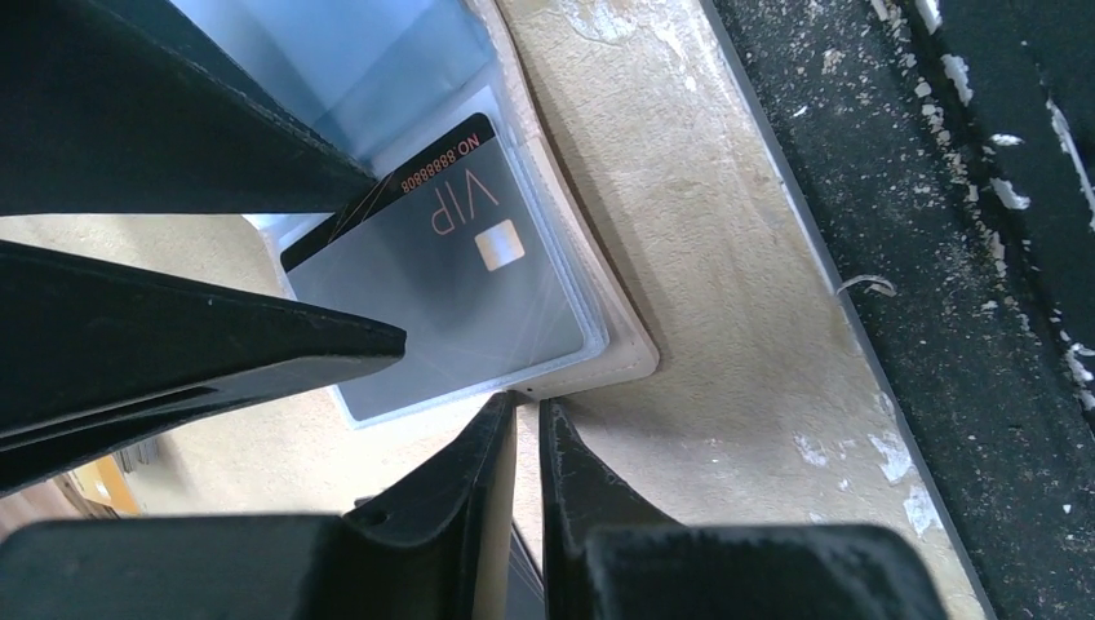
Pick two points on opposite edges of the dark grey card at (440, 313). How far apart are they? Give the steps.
Physical size ≈ 5.3 cm
Opposite edges: (383, 192), (475, 385)
Apparent size = sqrt((475 - 383)^2 + (385 - 192)^2) = 214 px
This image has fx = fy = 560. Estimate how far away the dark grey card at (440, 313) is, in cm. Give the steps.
Distance = focal length * physical size / apparent size = 560 * 5.3 / 214 = 13.9 cm
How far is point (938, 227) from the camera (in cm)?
11.2
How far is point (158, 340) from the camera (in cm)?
7.7
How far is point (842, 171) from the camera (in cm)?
11.5
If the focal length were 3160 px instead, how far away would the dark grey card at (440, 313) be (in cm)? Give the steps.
Distance = focal length * physical size / apparent size = 3160 * 5.3 / 214 = 78.3 cm
